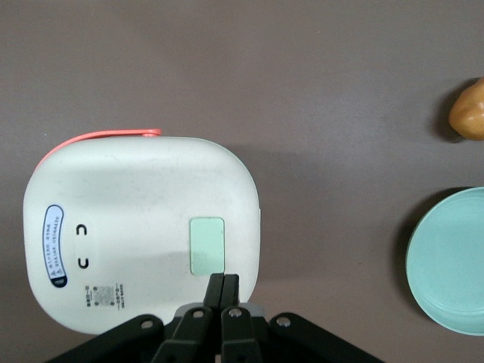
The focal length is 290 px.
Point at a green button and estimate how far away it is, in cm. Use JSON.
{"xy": [207, 245], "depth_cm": 21.7}
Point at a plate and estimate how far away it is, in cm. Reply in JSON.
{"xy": [450, 261], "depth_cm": 39.1}
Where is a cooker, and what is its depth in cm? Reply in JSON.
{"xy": [141, 235], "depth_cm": 21.6}
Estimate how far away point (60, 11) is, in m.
0.38
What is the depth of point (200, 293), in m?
0.22
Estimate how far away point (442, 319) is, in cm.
38.8
